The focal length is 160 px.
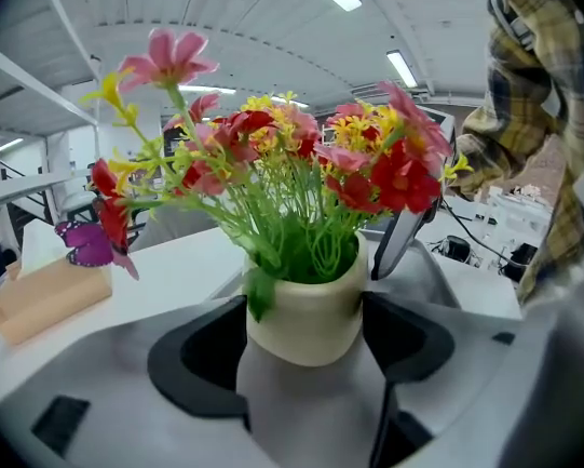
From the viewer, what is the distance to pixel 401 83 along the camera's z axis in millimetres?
2182

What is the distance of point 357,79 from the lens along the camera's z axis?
8.401 feet

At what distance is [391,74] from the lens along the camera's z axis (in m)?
2.049

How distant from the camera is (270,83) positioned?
118.71 inches

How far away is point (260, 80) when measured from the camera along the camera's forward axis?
9.276 ft

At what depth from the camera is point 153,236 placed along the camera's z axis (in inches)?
26.92

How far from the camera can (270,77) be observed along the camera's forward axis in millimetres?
2702

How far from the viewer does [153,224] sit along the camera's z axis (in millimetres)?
684

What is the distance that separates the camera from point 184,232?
0.774 metres
